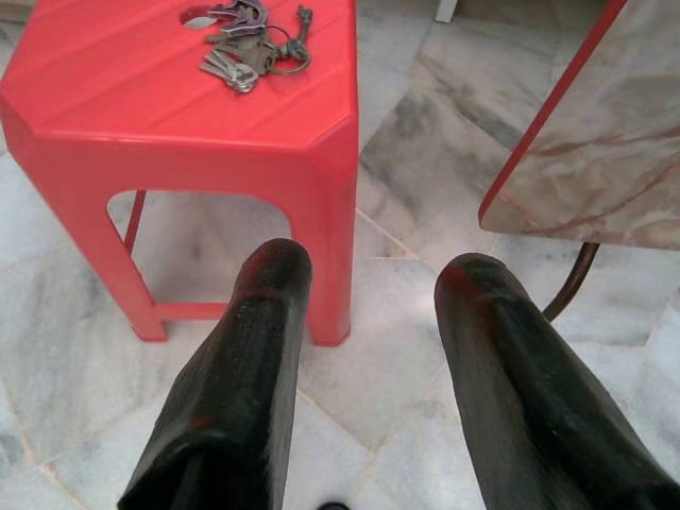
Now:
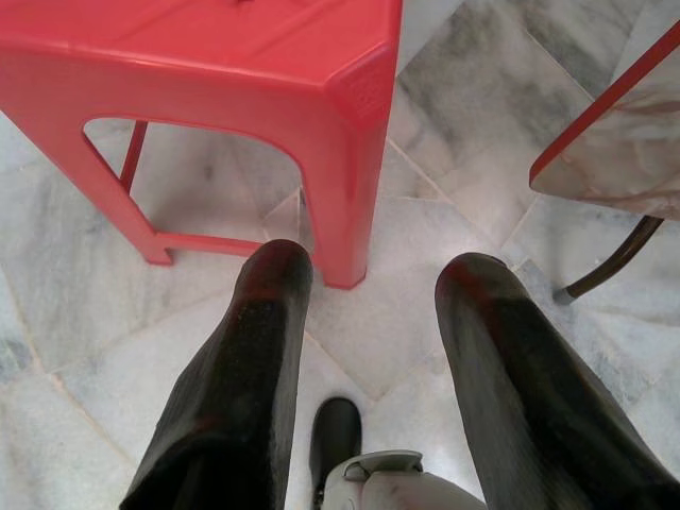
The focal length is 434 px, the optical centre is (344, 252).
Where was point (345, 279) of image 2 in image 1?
[333, 335]
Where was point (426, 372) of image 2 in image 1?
[419, 417]
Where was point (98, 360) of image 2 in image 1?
[93, 444]
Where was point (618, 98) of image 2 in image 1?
[530, 143]
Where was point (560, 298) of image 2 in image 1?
hidden
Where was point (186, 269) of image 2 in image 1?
[179, 343]
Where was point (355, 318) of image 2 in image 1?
[344, 372]
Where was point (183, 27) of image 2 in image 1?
[197, 115]
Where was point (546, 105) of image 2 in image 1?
[487, 169]
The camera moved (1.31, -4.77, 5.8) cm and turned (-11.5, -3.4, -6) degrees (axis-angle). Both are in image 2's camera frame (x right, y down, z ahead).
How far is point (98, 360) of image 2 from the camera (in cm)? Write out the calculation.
Match in image 1: (93, 444)
Lens distortion: small
With the camera's turn undone = (93, 444) rotated by (11.5, 3.4, 6) degrees = (127, 320)
Parallax in y = 320 - 360 = -40 px
Pixels from centre = 320 - 252 = 68 px
Depth = (focal length · move down - pixels from centre · move ahead) / parallax = (434 · (-4.77) - 68 · 5.8) / (-40) = (-2070.18 - 394.4) / (-40) = -2464.58 / (-40) = 61.6 cm
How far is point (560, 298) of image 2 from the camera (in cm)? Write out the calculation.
Match in image 1: hidden, so can't triangulate
Depth by eye ≈ 69.0 cm
